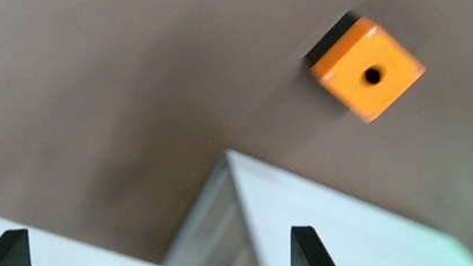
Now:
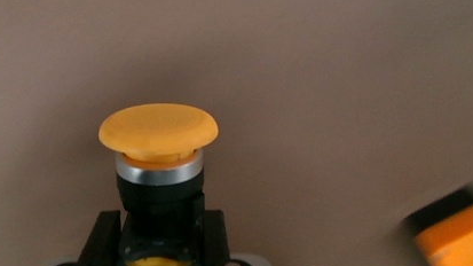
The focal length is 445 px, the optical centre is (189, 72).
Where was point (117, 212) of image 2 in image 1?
on the gripper
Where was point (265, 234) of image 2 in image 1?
[188, 113]
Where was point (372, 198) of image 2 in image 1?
[269, 50]
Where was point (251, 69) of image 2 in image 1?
out of view
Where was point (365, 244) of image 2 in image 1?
[277, 92]
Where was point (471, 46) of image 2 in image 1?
out of view
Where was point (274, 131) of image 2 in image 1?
[161, 20]
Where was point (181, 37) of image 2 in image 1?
out of view
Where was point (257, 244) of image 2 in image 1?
[185, 124]
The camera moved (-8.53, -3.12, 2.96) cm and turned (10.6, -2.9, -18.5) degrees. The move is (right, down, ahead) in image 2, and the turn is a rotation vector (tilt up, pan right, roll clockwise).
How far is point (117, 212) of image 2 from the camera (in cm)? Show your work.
In image 1: it moves with the camera, so can't triangulate
Estimated depth: about 15.8 cm
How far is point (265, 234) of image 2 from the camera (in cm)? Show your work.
In image 1: (188, 113)
Lens distortion: small
With the camera's turn undone = (188, 113) rotated by (-10.6, 2.9, 18.5) degrees = (184, 198)
Disparity in x = 184 - 265 = -81 px
Pixels from centre = 184 - 189 = -5 px
Depth = (focal length * move right - pixels from centre * move ahead) / disparity = (445 * (-8.53) - (-5) * 2.96) / (-81) = (-3795.85 - (-14.8)) / (-81) = -3781.05 / (-81) = 46.7 cm
